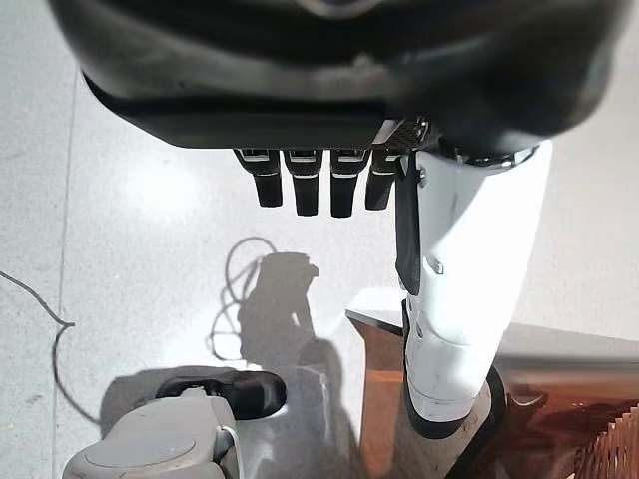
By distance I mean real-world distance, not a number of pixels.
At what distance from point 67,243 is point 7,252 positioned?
81 millimetres

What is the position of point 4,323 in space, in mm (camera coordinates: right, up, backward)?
(-465, -129, -459)

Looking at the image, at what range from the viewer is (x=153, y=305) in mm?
500

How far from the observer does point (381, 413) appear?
1.715 ft

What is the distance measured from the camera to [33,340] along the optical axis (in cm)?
46.0

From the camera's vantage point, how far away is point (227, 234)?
21.79 inches

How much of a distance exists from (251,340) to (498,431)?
1.315 feet

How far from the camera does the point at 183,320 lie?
1.649ft

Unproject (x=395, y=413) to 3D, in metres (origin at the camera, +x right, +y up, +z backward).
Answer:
(0.109, -0.291, -0.525)

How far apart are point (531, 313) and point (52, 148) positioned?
35.21 inches

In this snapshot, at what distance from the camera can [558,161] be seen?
71.4 cm

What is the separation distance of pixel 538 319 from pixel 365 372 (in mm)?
353

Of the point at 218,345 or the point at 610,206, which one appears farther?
the point at 610,206

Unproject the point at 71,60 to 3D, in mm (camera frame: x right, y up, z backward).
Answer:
(-458, 309, -571)

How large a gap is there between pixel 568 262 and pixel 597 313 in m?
0.114

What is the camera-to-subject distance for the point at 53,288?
1.577 feet

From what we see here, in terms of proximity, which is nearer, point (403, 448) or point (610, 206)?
point (403, 448)

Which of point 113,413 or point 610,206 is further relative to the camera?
point 610,206

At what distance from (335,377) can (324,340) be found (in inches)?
2.37

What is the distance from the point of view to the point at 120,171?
54.3cm

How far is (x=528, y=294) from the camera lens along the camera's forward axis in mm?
622
